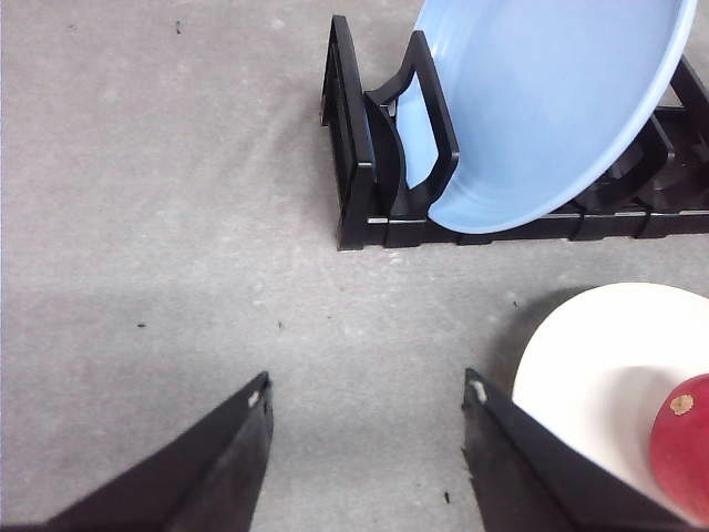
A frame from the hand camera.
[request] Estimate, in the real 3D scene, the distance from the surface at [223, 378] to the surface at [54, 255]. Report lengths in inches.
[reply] 4.8
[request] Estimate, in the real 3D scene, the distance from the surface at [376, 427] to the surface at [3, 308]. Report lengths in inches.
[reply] 8.2
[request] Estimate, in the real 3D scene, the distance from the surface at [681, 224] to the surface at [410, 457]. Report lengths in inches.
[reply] 10.1
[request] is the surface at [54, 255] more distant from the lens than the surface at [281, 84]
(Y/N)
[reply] N
